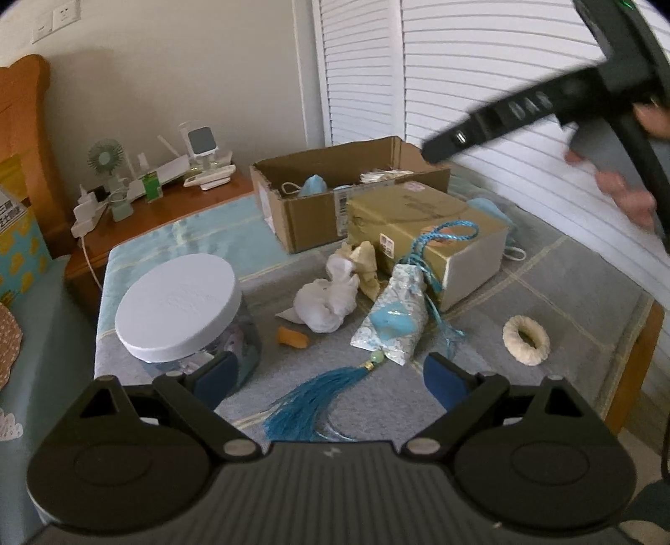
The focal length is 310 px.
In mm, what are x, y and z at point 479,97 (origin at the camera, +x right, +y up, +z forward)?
(235, 293, 392)

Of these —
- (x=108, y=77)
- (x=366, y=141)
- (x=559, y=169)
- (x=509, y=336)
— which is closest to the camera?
(x=509, y=336)

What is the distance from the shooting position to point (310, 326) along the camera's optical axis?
243 mm

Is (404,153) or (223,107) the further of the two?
(223,107)

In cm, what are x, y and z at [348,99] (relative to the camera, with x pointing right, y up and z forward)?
(4.9, 52.4, 79.0)

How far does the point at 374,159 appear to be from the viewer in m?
0.45

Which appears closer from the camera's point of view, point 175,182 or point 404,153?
point 404,153

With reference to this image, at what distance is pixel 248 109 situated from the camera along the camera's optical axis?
861 millimetres

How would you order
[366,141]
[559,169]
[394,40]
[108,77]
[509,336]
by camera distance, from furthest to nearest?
[108,77], [394,40], [366,141], [559,169], [509,336]

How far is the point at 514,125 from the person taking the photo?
0.376 feet

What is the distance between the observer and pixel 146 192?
0.67 meters

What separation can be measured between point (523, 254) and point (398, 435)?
25.2 cm

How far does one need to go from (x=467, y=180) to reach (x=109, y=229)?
78.0 cm

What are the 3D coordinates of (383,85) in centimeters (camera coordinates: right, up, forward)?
(12.4, 46.1, 62.3)

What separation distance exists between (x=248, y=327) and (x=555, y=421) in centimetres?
21.1

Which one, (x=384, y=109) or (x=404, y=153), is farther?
(x=384, y=109)

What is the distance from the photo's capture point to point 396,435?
181mm

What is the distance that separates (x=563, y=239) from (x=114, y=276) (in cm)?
60.0

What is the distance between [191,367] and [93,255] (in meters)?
0.54

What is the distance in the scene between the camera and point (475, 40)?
0.34m

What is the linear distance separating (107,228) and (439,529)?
0.82 m

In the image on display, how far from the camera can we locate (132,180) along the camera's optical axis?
780mm

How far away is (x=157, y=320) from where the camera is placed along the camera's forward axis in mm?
182
